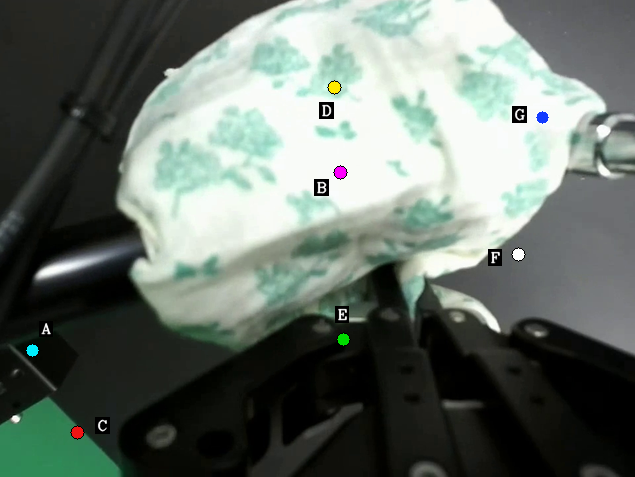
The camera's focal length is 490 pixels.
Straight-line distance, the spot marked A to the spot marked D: 264 mm.
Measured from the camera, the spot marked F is 318 mm away.
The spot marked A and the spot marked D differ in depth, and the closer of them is the spot marked D.
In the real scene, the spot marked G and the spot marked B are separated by 52 mm, point to point.
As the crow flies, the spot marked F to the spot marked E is 234 mm.
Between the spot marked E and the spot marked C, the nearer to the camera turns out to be the spot marked E.
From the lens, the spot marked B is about 109 mm away.
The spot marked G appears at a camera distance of 119 mm.
